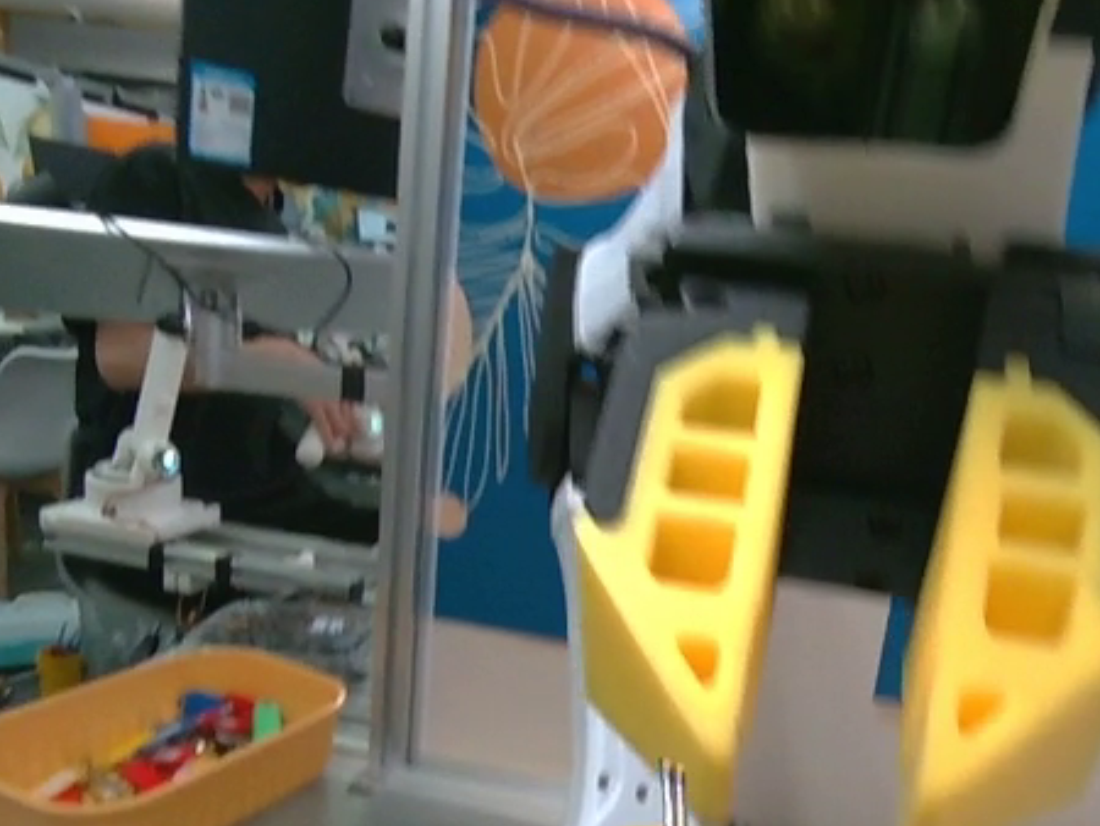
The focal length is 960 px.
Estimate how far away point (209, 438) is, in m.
1.336
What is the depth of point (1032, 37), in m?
0.118
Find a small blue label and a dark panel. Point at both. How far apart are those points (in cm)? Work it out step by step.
Small blue label: at (218, 116), depth ≈ 74.0 cm
Dark panel: at (311, 52), depth ≈ 76.5 cm
Difference in the image plane ≈ 8.8 cm
Depth difference = 76.5 - 74.0 = 2.5 cm
Distance = sqrt(difference in the image plane^2 + depth difference^2) = sqrt(8.8^2 + 2.5^2) = 9.1 cm
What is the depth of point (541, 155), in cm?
68.6
